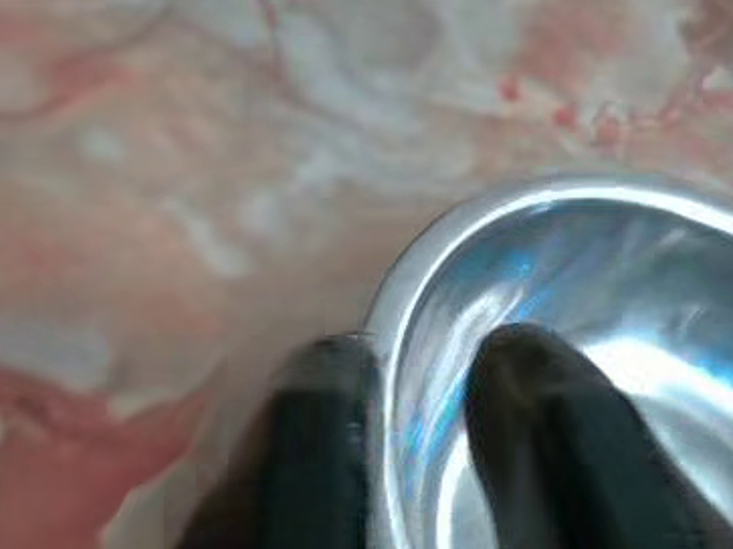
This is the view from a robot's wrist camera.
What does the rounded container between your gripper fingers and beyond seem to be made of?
It seems to be made of shiny metal, such as stainless steel.
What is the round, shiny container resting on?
It is resting on a surface with a mottled pattern of pink, beige and pale grey.
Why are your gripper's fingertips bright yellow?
They aren't bright yellow; your gripper's fingertips are black or very dark.
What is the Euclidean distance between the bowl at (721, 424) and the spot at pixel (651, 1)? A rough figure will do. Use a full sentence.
The direct distance between the bowl at (721, 424) and the spot at pixel (651, 1) works out to 0.28 m.
